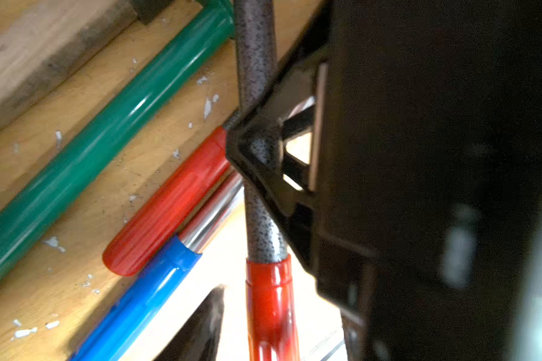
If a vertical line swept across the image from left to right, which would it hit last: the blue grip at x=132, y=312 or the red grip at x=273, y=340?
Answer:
the red grip
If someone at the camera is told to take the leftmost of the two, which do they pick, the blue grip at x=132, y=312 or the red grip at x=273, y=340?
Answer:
the blue grip
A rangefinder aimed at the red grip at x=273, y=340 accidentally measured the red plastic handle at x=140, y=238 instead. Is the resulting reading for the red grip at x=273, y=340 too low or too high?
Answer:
too high
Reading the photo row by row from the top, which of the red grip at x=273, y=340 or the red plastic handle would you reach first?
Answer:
the red plastic handle
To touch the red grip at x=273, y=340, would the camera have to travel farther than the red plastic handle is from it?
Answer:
no
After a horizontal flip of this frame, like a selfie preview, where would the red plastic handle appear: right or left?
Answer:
right
